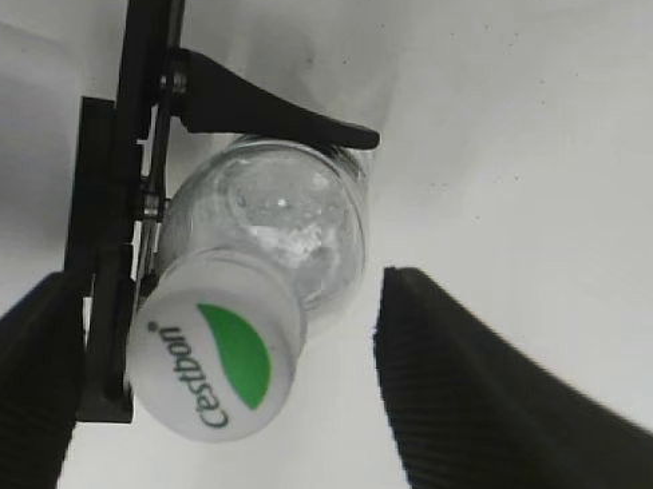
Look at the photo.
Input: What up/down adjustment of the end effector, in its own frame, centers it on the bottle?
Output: up 1 centimeter
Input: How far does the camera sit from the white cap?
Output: 11 centimeters
